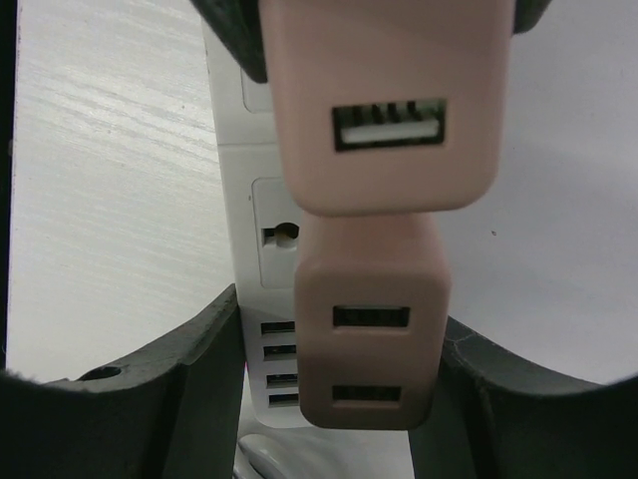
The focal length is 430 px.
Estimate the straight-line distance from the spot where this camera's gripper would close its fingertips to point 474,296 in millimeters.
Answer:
63

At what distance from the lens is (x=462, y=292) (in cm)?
16.7

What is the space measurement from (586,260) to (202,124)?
0.492 ft

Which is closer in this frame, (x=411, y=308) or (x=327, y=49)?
(x=327, y=49)

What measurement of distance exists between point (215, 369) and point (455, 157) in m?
0.07

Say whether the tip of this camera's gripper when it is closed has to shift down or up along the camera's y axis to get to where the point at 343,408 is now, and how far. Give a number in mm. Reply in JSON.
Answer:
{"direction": "down", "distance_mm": 19}

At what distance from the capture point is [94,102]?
0.470 ft

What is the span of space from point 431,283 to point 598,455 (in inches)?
1.52

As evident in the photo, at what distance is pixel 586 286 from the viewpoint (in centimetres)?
16.6

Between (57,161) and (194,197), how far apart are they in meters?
0.05

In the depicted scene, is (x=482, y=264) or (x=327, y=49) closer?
(x=327, y=49)

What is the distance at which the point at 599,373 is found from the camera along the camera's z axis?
18.1 cm

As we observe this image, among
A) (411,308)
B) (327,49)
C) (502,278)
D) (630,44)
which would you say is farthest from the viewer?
(502,278)

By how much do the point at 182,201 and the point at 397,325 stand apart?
0.332ft

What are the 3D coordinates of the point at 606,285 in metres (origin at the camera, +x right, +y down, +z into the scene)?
(0.113, 0.018, 0.166)

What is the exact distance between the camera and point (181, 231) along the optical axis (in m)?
0.16

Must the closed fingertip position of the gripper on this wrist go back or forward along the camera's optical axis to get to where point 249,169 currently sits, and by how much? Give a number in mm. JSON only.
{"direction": "back", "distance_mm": 44}

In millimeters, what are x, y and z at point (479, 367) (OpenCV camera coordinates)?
(29, 23, 76)

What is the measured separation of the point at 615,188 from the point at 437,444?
120mm

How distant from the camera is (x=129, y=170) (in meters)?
0.15

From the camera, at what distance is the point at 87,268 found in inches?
6.53

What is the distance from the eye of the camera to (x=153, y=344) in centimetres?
9.2

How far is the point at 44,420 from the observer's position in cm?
4.3

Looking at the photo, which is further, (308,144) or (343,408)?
(343,408)

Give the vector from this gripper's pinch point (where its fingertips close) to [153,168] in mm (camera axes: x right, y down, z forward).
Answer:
(-59, -42, 2)

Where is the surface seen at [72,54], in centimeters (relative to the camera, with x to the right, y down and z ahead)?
(-7.9, -5.9, 13.8)

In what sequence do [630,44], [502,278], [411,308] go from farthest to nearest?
[502,278]
[630,44]
[411,308]
